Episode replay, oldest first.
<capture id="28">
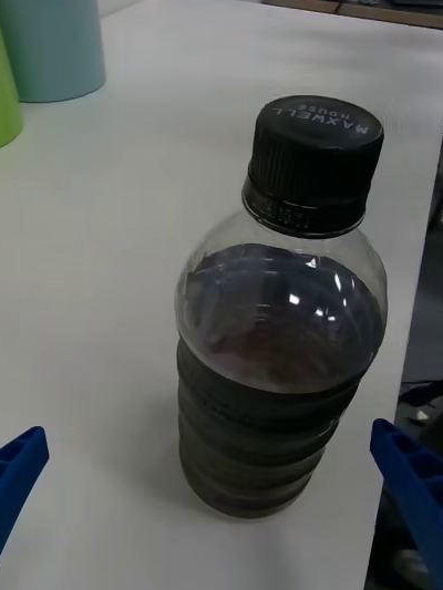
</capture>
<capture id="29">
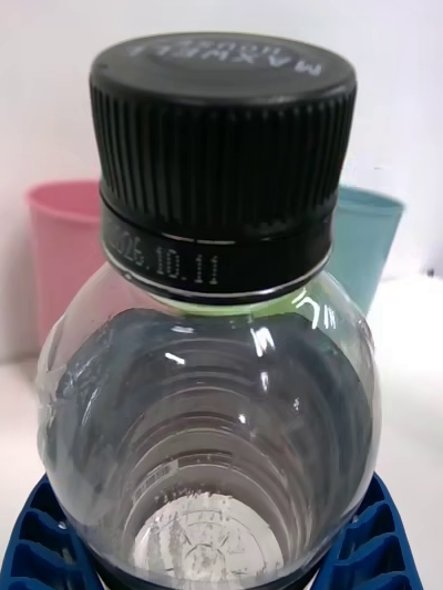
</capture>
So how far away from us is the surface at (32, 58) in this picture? Estimated at 0.422 meters.
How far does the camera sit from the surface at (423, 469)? About 0.455 meters.
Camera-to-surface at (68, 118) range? About 0.460 meters from the camera.
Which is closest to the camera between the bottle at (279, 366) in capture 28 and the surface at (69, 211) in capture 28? The bottle at (279, 366) in capture 28, it seems.
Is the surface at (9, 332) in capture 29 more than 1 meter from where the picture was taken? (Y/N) N
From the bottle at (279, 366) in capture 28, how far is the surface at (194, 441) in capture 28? Straight line: 0.073 meters.
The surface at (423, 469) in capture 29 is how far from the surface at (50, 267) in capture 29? 0.428 meters or so.
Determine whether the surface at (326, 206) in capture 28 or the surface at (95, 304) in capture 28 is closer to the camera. The surface at (326, 206) in capture 28 is closer.
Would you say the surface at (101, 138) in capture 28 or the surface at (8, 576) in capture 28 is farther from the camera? The surface at (101, 138) in capture 28, by depth.
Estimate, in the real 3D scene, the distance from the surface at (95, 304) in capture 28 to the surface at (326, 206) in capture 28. Estimated: 0.237 meters.
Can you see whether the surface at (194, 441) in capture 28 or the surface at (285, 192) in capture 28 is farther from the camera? The surface at (194, 441) in capture 28 is further away.
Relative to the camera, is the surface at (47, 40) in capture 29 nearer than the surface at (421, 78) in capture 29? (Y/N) Y
